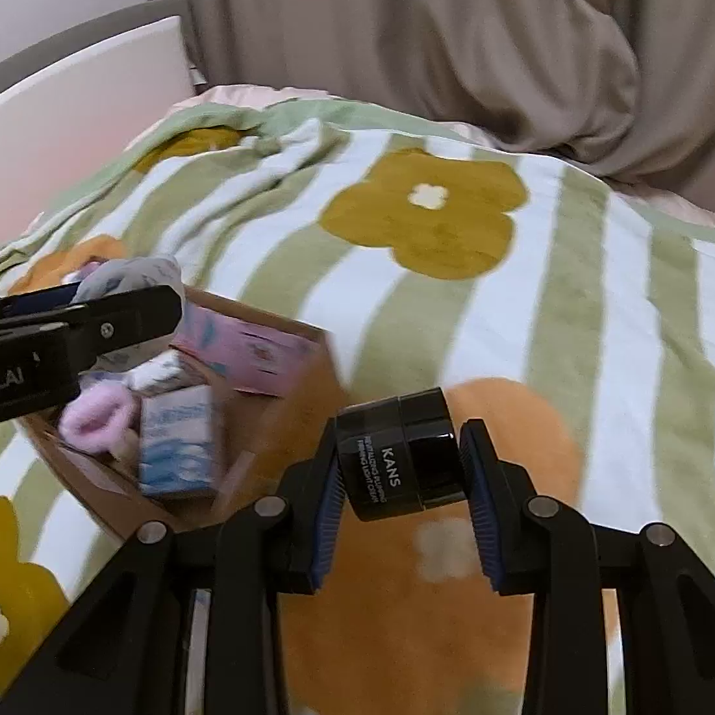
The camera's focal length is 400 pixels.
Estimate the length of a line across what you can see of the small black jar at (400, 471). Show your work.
True span: about 3.3 cm
Endpoints: (383, 400), (410, 514)
Span in pixels = sqrt((410 - 383)^2 + (514 - 400)^2) = 117 px
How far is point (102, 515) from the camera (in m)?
0.16
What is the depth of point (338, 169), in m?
0.57
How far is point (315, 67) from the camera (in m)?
0.73
